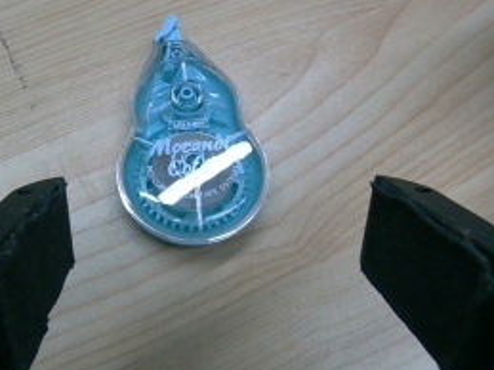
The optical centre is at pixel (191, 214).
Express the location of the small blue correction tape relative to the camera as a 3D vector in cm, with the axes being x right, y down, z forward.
(0.0, -1.6, 13.7)
